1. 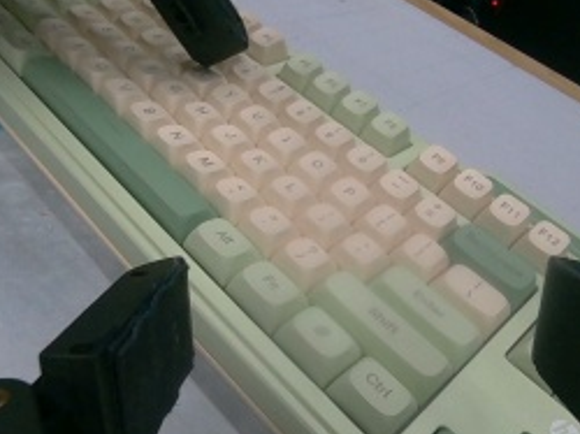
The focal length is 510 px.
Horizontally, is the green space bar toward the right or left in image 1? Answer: Left.
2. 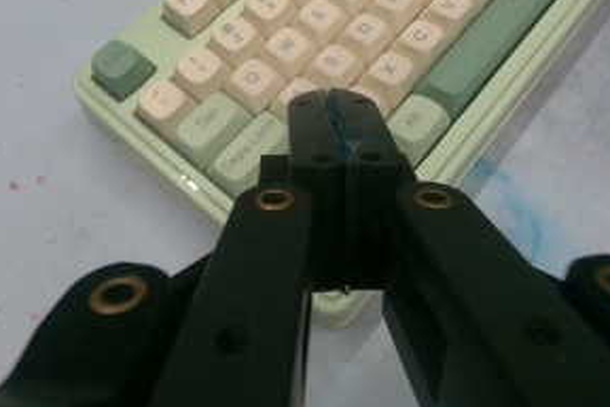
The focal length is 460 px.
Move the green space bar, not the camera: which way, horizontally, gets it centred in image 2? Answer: Left.
